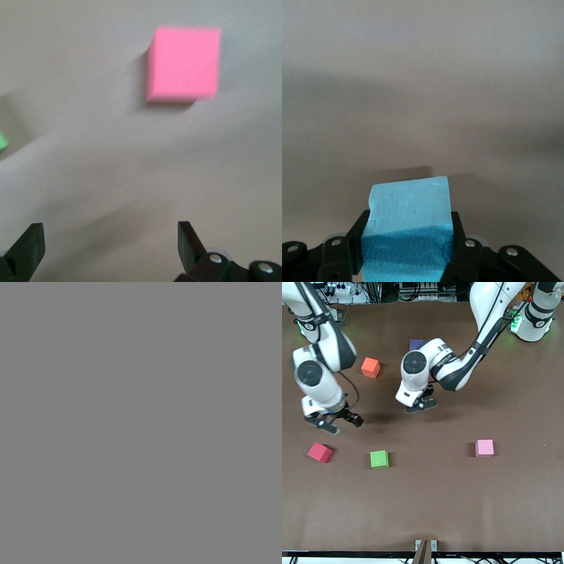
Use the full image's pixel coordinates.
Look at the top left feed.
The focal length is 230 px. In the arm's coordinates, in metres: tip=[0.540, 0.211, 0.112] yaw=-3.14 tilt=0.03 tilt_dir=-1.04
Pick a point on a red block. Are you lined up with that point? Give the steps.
Red block: pixel (184, 63)
Spot straight below the gripper: (118, 181)
Offset right in the picture ~ 0.066 m
Offset up in the picture ~ 0.128 m
Picture right, in the arm's axes = (cos(yaw), sin(yaw)) = (cos(-3.14), sin(-3.14)) = (-1.000, -0.002)
Picture up, in the arm's axes = (-sin(yaw), cos(yaw)) = (0.002, -1.000)
Move = offset right * picture right + offset up * picture up = 0.066 * (-1.000, -0.002) + 0.128 * (0.002, -1.000) = (-0.066, -0.128) m
Target = tip + move = (0.540, 0.211) + (-0.066, -0.128) = (0.474, 0.083) m
Length of the move = sqrt((-0.066)**2 + (-0.128)**2) = 0.144 m
Lined up (within 0.02 m)? 0.144 >= 0.02, so no
